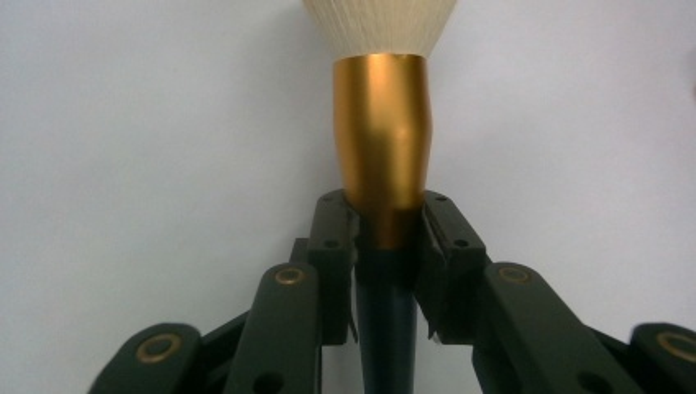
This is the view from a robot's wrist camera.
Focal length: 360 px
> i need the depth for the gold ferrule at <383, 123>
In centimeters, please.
~7.2 centimeters.
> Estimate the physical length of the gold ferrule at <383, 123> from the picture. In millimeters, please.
~40 millimeters.
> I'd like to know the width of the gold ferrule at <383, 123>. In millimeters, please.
~20 millimeters.
